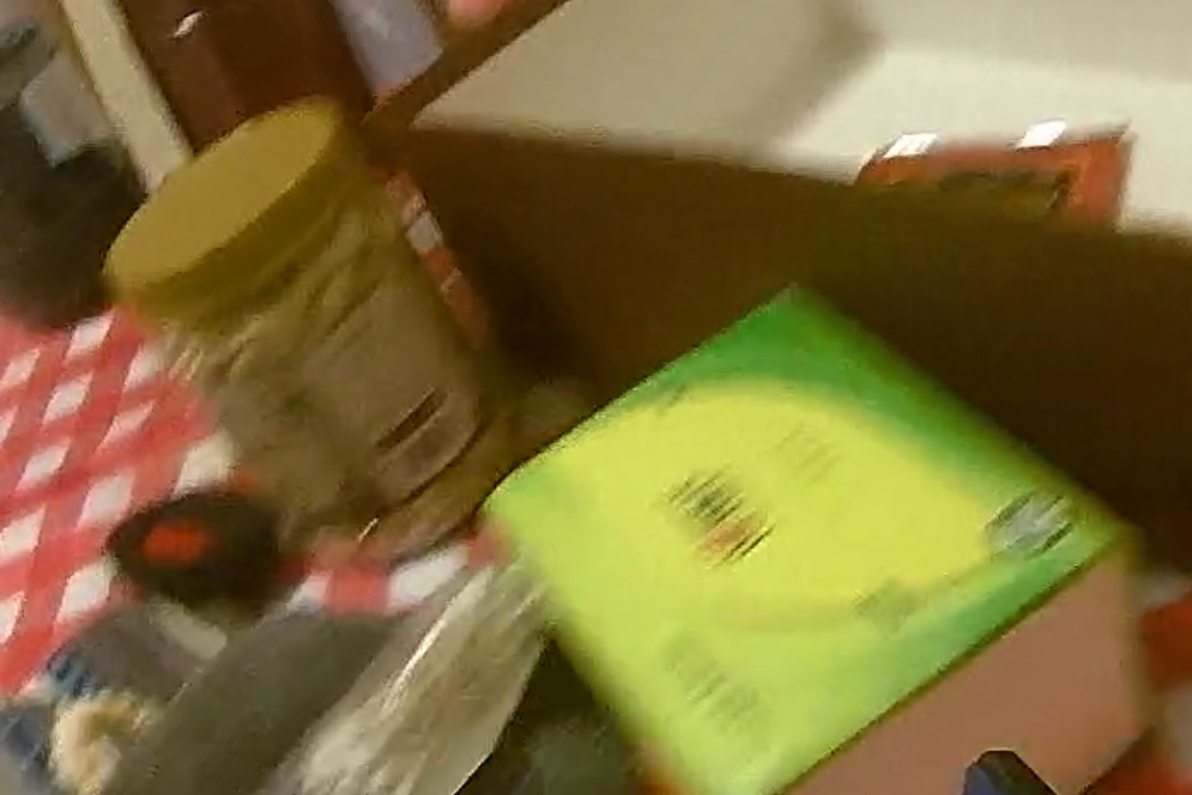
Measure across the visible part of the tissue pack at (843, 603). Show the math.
True size ~ 10.2 cm
Edges: (640, 755), (1036, 460)
Size in the image = sqrt((1036 - 640)**2 + (755 - 460)**2) = 494 px
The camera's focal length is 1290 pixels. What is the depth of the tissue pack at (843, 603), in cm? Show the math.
Distance from the camera = focal length * true size / size in the image = 1290 * 10.2 / 494 = 26.6 cm
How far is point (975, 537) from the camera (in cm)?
25.1
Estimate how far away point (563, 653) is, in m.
0.350
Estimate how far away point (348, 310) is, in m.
0.387
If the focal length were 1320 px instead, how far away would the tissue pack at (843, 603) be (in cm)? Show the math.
Distance from the camera = focal length * true size / size in the image = 1320 * 10.2 / 494 = 27.3 cm
